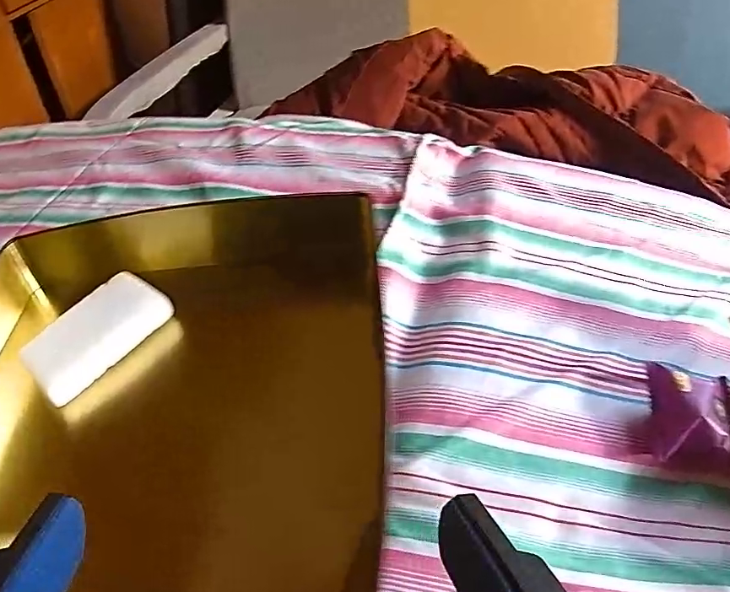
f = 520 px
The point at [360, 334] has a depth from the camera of 307 millimeters.
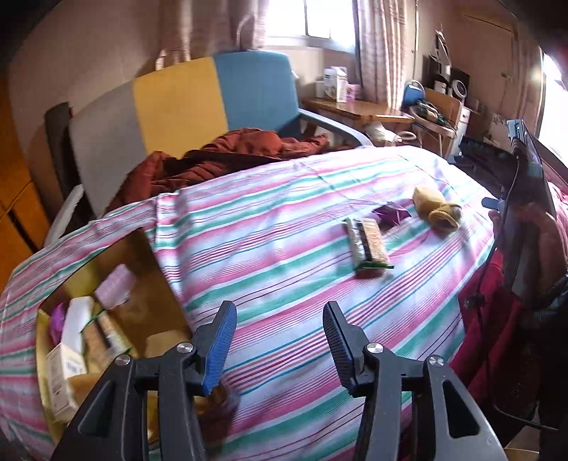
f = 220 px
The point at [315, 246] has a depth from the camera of 320 millimeters.
